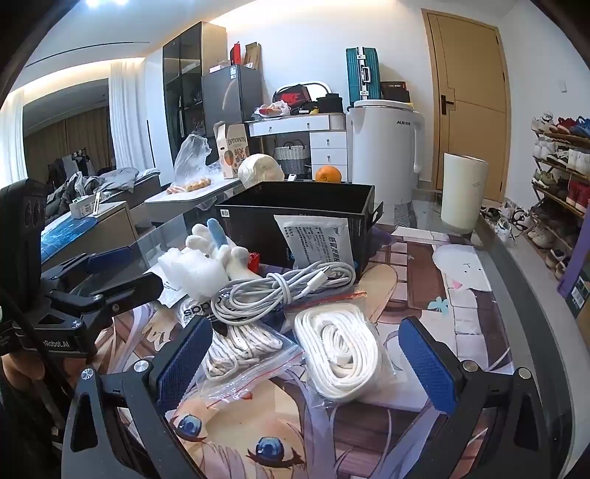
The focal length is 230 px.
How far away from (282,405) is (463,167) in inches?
14.66

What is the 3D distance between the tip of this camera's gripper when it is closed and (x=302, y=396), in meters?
0.058

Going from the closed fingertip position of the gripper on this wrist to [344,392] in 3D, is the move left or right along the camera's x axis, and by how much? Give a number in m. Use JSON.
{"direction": "right", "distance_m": 0.023}

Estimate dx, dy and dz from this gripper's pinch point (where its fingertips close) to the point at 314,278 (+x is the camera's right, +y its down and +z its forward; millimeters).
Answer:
(6, -18, 54)

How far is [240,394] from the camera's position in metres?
0.131

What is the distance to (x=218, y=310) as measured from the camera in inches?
6.50

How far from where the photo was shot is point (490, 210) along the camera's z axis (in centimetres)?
132.8

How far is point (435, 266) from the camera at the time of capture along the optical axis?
9.67 inches

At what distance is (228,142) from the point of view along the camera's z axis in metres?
1.131

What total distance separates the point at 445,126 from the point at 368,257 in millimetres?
2377

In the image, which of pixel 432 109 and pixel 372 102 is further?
pixel 432 109

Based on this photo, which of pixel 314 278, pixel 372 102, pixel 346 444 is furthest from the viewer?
pixel 372 102

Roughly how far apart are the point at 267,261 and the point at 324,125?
1912mm

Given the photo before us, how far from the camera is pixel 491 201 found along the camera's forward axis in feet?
5.926

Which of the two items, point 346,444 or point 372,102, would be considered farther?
point 372,102

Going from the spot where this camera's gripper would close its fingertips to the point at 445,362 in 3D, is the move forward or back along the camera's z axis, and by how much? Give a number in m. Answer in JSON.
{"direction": "back", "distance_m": 0.065}

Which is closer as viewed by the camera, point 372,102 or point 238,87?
point 372,102

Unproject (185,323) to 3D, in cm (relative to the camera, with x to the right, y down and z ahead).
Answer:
(-9.8, 5.5, 16.0)

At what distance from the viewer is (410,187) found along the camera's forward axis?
453mm

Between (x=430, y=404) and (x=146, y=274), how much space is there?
0.210 meters

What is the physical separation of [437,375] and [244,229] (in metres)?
0.238

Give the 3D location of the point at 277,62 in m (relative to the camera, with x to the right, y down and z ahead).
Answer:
(-0.319, -2.200, 1.865)

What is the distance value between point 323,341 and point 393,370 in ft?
0.190

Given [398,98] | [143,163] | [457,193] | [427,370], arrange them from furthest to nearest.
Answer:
[143,163]
[398,98]
[457,193]
[427,370]

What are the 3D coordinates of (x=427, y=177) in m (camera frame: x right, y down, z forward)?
(1.309, -0.842, 2.090)

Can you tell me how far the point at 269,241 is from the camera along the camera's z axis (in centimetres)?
25.3

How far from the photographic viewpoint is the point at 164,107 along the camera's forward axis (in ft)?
6.980
